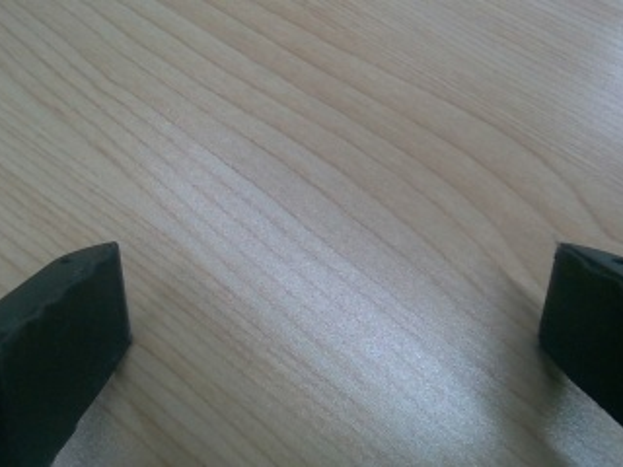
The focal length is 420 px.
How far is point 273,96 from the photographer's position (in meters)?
0.128

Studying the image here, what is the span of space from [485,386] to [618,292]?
0.117 ft

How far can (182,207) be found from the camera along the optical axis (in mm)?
110

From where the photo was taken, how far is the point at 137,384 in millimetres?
91

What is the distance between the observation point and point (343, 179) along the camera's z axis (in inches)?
4.53

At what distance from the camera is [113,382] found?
9.1 cm

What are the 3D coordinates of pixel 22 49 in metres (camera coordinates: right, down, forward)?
(-0.095, -0.060, 0.134)

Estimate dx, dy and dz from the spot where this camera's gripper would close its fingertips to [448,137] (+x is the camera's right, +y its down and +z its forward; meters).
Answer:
(0.035, -0.034, 0.010)

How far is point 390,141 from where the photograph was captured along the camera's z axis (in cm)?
12.1

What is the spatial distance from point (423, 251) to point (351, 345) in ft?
0.098

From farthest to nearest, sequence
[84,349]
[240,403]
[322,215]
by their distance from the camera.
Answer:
[322,215] → [240,403] → [84,349]

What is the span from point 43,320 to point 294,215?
0.064 metres

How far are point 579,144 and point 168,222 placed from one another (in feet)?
0.381

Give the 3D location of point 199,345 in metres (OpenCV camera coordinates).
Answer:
(-0.025, 0.025, 0.095)

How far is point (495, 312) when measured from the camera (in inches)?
3.95

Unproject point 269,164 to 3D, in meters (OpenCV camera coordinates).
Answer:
(-0.012, -0.019, 0.117)

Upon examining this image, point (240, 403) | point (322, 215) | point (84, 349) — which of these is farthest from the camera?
point (322, 215)

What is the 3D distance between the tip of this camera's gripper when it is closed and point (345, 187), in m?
0.019

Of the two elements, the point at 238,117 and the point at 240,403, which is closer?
the point at 240,403

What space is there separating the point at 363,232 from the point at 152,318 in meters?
0.055

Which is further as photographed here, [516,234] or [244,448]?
[516,234]

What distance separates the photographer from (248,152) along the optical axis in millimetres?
118

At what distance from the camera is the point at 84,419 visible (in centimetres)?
8.7

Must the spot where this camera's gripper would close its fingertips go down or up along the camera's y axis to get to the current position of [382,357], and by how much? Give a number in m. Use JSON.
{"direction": "down", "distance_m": 0.021}

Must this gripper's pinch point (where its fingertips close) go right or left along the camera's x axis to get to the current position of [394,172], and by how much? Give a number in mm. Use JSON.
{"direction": "right", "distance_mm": 18}

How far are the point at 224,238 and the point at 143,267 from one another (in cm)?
2.1

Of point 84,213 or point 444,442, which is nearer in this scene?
point 444,442
